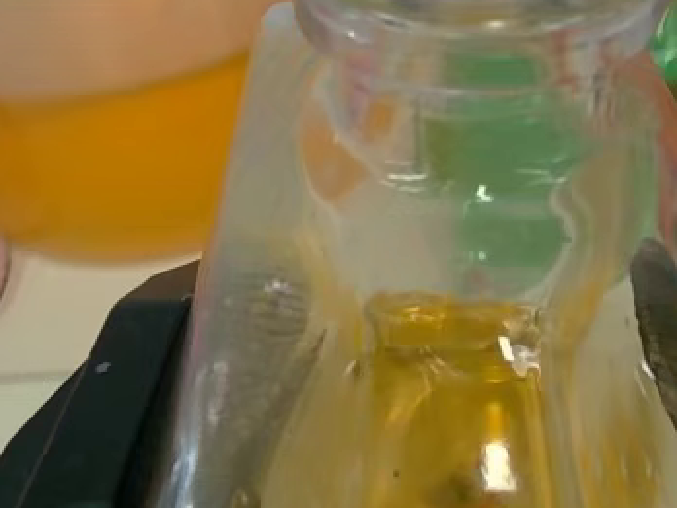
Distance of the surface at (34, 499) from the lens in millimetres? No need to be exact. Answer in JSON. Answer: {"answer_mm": 62}
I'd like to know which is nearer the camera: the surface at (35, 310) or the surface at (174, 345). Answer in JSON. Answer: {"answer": "surface at (174, 345)"}
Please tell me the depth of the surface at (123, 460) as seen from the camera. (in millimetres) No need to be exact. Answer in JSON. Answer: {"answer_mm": 62}
